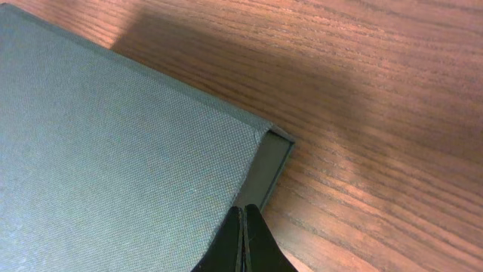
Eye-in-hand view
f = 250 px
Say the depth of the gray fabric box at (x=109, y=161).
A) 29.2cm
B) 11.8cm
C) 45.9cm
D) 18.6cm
B

